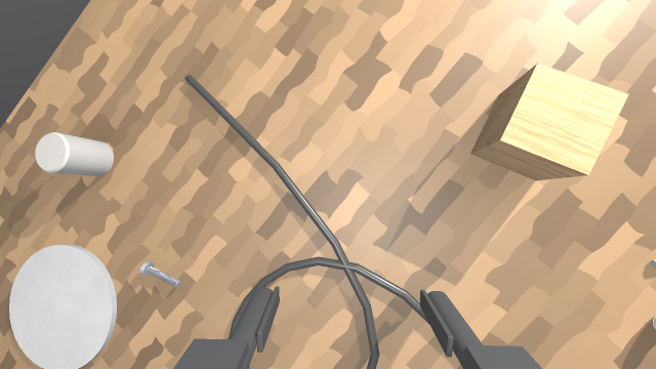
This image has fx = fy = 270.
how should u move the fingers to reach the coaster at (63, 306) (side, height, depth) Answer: 8.6 in left; 1.5 in down; 1.6 in forward
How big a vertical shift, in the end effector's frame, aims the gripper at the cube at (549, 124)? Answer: 3.8 in up
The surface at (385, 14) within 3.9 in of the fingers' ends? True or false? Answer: false
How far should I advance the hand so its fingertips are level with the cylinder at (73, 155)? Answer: 1.3 in
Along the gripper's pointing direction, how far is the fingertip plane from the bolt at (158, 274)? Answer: 1.3 in
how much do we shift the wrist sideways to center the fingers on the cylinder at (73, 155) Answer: 7.3 in left
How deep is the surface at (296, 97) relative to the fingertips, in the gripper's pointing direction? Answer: 2.0 in
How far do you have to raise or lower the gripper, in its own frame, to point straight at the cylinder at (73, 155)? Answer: 3.2 in up
